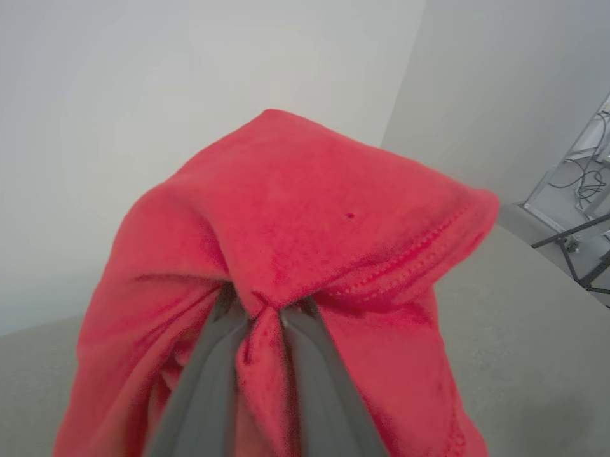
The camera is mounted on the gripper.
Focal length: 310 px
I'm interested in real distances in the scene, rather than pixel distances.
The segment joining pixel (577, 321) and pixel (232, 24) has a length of 0.75 meters.
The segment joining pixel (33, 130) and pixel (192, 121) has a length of 0.21 meters.
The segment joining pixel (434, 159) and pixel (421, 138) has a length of 0.10 meters.
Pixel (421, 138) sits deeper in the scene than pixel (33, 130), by 0.40 meters.
